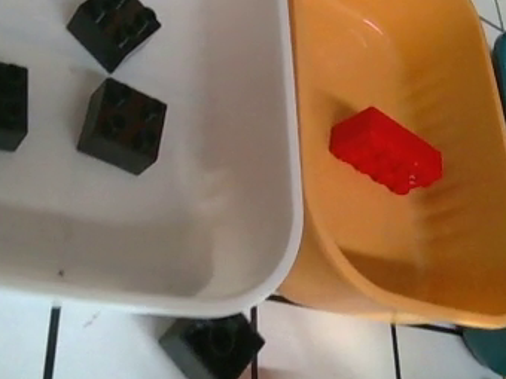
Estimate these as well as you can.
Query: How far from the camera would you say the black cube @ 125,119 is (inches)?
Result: Roughly 10.2 in.
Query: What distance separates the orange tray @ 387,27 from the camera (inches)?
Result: I'd say 16.5 in.
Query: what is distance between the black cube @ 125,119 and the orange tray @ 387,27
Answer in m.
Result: 0.249 m or so.
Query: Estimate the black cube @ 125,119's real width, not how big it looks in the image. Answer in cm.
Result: Just about 3.4 cm.
